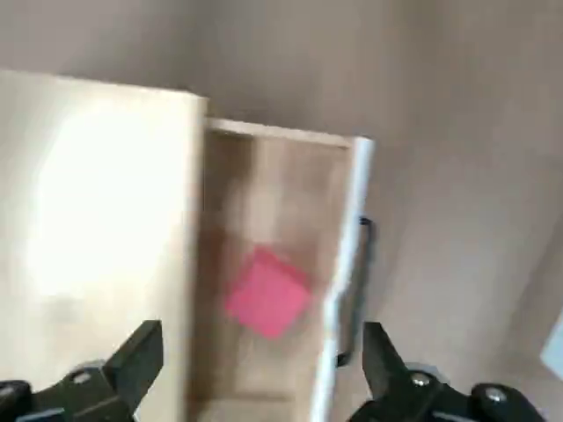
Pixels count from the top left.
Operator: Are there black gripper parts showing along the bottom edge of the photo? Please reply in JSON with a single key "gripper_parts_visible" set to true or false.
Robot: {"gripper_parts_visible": true}
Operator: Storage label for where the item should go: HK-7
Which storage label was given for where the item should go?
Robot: HK-7
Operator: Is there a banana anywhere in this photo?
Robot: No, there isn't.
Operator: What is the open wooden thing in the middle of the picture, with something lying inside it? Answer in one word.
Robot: Drawer
Operator: Let me know the depth of the drawer located at (272, 387). Give it in millimetres.
Robot: Roughly 475 mm.
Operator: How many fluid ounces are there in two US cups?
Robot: Two US cups hold 16 US fluid ounces.
